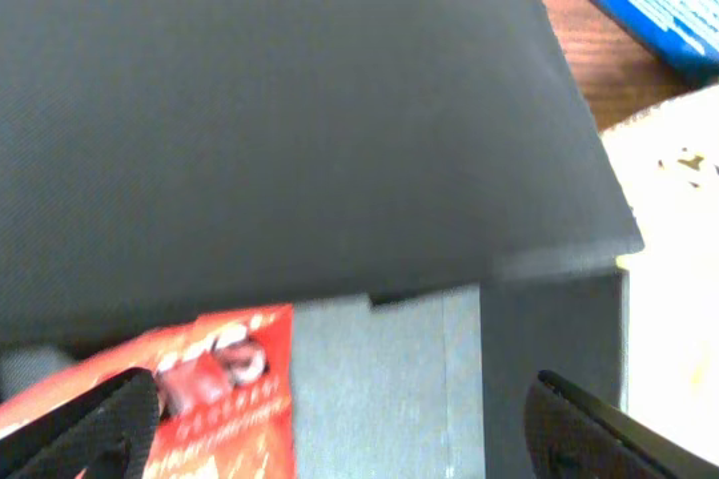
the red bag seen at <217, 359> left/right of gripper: left
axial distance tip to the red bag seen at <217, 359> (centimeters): 3.7
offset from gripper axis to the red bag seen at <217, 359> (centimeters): left 3.8, down 2.3
